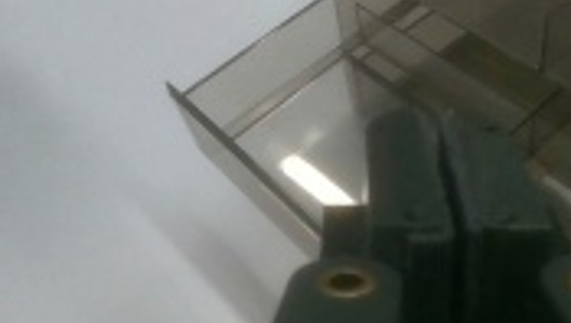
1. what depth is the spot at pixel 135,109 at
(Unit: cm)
Estimated at 29.7 centimetres.
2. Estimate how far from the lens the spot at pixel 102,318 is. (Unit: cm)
Roughly 23.7 centimetres from the viewpoint.
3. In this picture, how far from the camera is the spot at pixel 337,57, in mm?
237 millimetres.
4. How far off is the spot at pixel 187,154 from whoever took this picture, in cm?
27.4 centimetres or so.
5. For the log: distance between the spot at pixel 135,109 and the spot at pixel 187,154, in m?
0.038 metres
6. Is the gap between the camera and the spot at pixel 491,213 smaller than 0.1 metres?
Yes.
